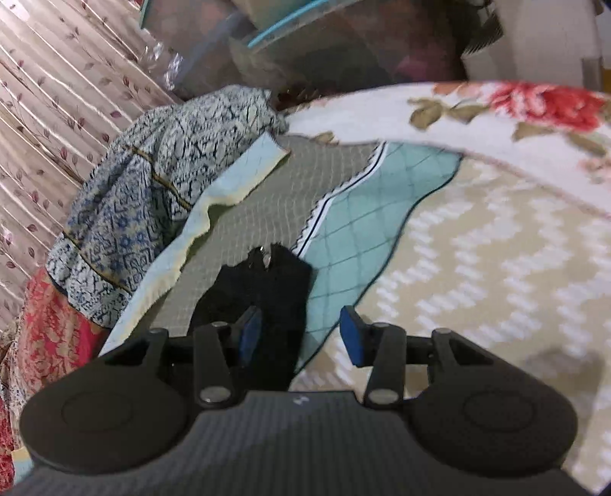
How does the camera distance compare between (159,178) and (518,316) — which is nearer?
(518,316)

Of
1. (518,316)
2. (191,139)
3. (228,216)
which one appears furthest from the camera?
(191,139)

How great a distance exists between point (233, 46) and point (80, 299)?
0.60 meters

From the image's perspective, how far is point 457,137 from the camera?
18.0cm

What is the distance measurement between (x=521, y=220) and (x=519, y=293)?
41mm

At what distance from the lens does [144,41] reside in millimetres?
757

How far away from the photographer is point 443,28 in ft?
0.82

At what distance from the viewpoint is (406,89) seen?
27.2cm

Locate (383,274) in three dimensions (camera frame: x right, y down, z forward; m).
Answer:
(0.048, 0.017, 0.161)

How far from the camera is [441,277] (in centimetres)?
13.5

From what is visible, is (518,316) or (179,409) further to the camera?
(518,316)

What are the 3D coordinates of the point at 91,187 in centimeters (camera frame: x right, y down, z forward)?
(-43.1, -12.0, 46.4)

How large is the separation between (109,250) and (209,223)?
212 mm

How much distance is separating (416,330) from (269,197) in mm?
223

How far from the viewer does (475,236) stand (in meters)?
0.13

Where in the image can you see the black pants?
(264, 290)

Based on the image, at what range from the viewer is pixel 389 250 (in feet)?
0.55

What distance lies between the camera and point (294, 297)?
191 mm
